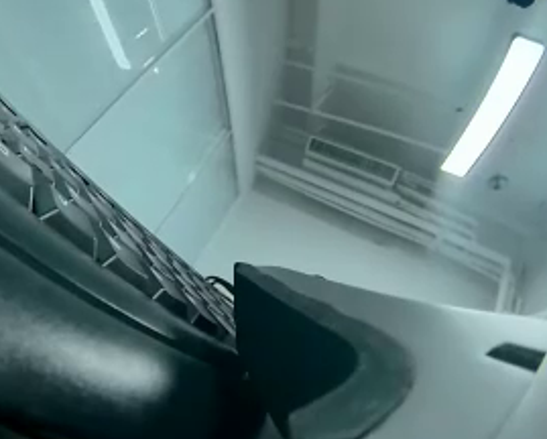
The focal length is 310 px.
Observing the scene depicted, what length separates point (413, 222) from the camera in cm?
264.8

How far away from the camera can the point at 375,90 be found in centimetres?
212.1

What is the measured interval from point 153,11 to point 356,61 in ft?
5.539

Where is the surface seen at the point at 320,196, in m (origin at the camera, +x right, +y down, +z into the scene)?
(0.396, -0.191, 2.775)

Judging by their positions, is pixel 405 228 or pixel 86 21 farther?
pixel 405 228

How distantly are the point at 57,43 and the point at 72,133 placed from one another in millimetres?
256

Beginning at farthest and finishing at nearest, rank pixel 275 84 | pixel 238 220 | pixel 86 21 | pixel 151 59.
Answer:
1. pixel 238 220
2. pixel 275 84
3. pixel 151 59
4. pixel 86 21

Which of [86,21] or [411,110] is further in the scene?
[411,110]

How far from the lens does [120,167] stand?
3.010ft

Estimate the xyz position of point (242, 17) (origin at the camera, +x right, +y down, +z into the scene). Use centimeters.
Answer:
(-6.8, -77.3, 104.3)

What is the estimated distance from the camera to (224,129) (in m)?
1.492

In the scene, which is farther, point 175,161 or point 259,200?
point 259,200

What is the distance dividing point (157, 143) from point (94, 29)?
21.64 inches

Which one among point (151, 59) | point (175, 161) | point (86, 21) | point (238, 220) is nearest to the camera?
point (86, 21)

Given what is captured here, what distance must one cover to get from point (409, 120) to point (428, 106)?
18.0 cm

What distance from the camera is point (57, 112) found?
55.7cm

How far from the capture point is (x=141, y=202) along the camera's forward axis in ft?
3.856

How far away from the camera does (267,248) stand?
2.580 meters

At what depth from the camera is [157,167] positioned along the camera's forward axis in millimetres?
1134

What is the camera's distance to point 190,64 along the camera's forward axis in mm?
918

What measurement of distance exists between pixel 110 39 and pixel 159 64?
0.221 metres

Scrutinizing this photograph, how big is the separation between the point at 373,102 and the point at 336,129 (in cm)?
38.8

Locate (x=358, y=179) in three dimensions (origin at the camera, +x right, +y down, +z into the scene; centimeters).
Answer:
(67.4, -29.0, 256.1)
